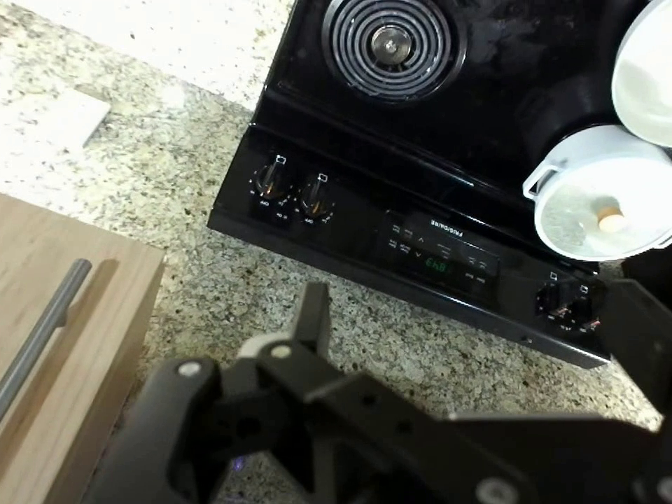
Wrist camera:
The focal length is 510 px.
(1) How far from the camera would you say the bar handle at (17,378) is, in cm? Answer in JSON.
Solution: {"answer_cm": 33.6}
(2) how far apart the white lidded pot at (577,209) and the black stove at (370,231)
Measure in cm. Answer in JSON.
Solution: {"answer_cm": 37.4}
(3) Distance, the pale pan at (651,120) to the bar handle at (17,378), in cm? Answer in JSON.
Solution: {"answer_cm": 90.4}
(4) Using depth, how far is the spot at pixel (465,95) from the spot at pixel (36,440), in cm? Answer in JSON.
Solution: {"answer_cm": 79.4}
